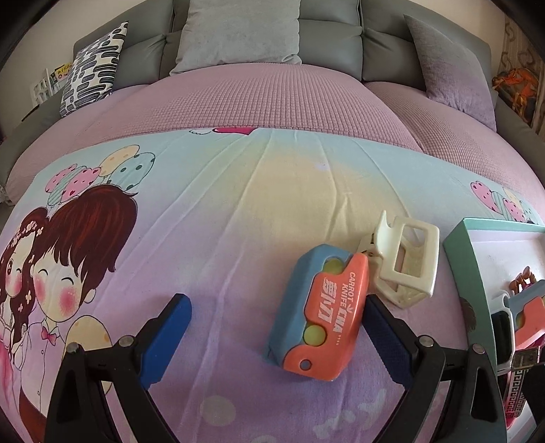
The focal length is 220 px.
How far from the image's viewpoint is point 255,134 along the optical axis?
22.7 cm

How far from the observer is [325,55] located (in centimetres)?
57.0

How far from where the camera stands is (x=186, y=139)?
223 mm

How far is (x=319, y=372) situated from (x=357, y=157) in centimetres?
18.9

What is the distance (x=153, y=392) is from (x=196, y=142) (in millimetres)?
229

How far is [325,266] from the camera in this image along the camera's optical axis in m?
0.105

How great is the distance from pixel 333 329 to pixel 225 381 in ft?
0.202

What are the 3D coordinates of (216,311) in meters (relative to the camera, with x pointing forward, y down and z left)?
(0.108, 0.049, 0.031)

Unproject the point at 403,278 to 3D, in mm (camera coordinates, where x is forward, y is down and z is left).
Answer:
(95, 29, -69)

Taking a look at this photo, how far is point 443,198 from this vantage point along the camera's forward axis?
168mm

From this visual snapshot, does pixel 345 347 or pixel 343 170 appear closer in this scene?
pixel 345 347

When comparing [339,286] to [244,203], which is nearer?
[339,286]

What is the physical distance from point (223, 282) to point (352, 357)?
85 millimetres

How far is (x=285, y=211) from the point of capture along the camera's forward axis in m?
0.152

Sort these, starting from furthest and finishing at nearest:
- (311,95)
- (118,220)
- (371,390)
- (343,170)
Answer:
(311,95) > (343,170) > (118,220) > (371,390)

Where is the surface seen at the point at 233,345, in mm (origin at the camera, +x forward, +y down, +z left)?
(98, 64, 21)

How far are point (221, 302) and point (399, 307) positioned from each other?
107 millimetres

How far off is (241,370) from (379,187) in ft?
0.566

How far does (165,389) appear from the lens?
0.260 ft

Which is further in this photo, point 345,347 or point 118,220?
point 118,220

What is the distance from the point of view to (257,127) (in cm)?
25.2

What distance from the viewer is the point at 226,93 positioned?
1.084 ft

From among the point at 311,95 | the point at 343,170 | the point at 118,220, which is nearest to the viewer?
the point at 118,220
